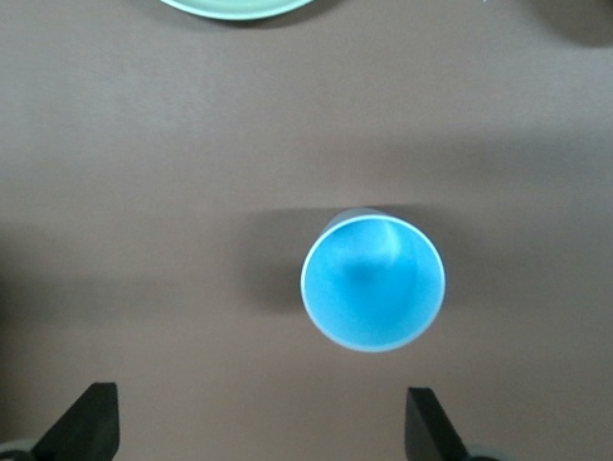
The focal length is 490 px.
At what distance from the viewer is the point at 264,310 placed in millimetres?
356

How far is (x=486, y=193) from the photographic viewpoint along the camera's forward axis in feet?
1.10

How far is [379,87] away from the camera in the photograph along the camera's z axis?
0.32 m

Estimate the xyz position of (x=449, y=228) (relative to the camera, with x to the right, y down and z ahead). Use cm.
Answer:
(10.0, -0.1, 34.2)

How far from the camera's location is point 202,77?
32.0 centimetres

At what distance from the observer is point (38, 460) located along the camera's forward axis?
112mm

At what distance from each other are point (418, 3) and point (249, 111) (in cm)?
12.8

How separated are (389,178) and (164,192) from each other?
0.512 ft

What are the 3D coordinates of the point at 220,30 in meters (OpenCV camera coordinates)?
(-0.056, -0.130, 0.314)

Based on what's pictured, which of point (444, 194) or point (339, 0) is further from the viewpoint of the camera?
point (444, 194)

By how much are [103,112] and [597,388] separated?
0.41 m

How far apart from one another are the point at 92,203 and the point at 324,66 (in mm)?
186

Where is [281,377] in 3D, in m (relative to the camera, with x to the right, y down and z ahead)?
(-0.019, 0.111, 0.368)

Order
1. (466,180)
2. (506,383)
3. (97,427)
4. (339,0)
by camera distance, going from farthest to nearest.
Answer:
(506,383) → (466,180) → (339,0) → (97,427)

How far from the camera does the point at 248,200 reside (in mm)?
338

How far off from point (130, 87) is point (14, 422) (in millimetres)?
278

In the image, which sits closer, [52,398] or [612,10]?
[612,10]

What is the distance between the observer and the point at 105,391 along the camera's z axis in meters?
0.14

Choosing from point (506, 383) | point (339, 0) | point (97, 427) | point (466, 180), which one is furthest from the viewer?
point (506, 383)

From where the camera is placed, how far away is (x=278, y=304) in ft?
1.17

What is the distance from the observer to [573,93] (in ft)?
1.05

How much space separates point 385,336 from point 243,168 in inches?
5.75

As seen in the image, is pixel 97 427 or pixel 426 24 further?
pixel 426 24
